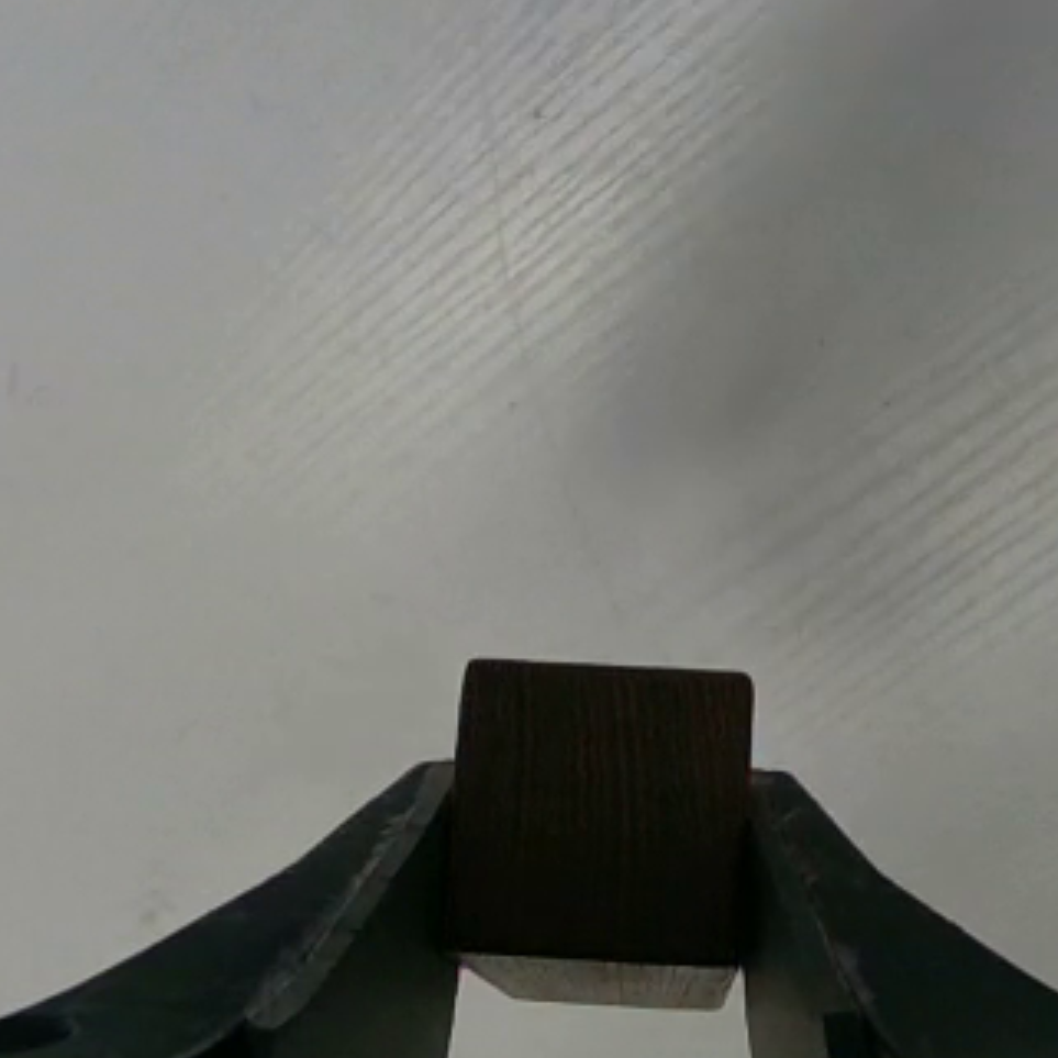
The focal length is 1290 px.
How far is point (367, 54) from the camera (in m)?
0.224
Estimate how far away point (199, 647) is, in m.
0.276
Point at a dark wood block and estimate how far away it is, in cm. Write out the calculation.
Position in the image: (604, 776)
Opposite edges: (454, 825), (740, 842)
Size in the image = √((740 − 454)² + (842 − 825)²) = 287 px
True size ≈ 2.8 cm
Distance = focal length × true size ÷ size in the image = 1290 × 2.8 ÷ 287 = 12.6 cm
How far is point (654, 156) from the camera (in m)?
0.225
